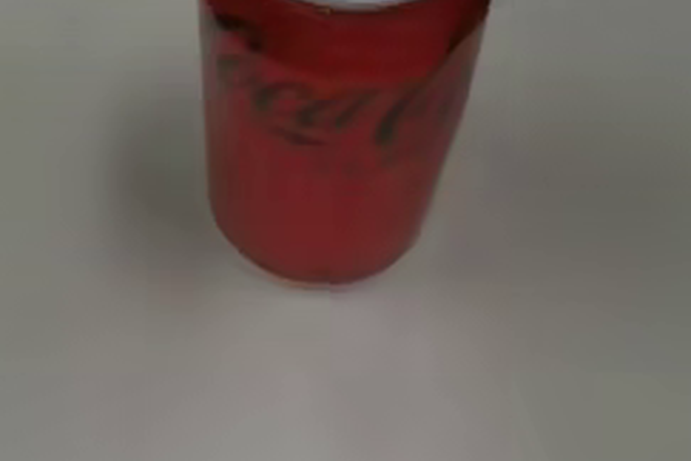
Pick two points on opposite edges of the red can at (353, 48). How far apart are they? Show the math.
Physical size ≈ 6.0 cm
Opposite edges: (203, 48), (476, 48)
Size in pixels = 476 − 203 = 273 px
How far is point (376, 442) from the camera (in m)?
0.30
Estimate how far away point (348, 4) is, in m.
0.22
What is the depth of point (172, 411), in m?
0.30
